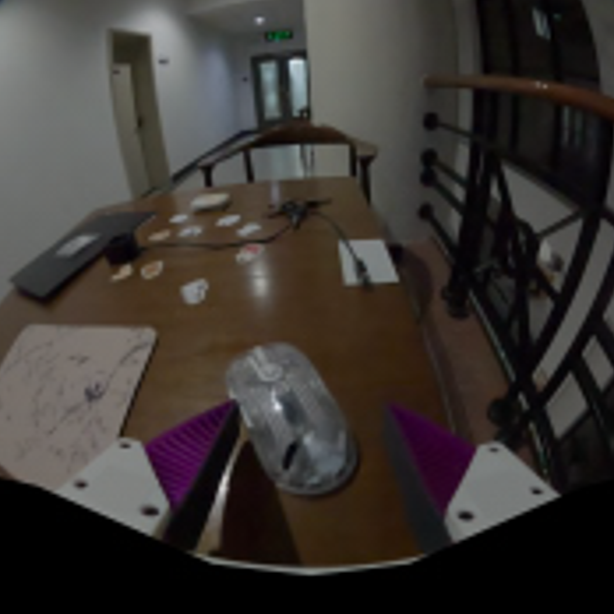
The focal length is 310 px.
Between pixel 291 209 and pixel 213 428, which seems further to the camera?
pixel 291 209

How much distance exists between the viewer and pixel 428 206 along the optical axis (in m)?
1.473

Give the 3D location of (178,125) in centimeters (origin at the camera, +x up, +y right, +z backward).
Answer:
(241.9, -174.7, -335.6)

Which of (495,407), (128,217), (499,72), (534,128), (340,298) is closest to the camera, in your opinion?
(340,298)

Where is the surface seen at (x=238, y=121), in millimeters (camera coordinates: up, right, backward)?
(3987, -1508, -5701)

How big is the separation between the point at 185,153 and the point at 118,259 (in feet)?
13.719

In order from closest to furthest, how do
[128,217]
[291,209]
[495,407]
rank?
[291,209] → [128,217] → [495,407]

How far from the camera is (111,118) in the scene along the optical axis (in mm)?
2017

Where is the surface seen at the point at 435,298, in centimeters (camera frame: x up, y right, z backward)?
(3.6, 57.2, -129.2)

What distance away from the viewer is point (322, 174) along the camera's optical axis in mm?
1726

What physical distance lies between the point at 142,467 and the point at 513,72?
5.691 m

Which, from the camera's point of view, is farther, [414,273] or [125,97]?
[125,97]

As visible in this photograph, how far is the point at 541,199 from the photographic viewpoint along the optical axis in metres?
2.177

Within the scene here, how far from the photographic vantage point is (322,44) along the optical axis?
1140 mm

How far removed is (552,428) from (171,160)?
4.335 m

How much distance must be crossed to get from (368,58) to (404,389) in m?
1.470

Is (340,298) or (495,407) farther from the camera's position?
(495,407)

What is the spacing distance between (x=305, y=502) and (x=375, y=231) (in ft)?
1.230

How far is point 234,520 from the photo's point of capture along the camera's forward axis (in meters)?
0.153

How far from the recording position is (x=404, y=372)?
0.785 ft

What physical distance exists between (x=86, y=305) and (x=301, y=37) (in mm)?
6792

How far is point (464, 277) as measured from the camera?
110.1cm

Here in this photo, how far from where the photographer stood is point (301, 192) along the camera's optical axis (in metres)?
0.590
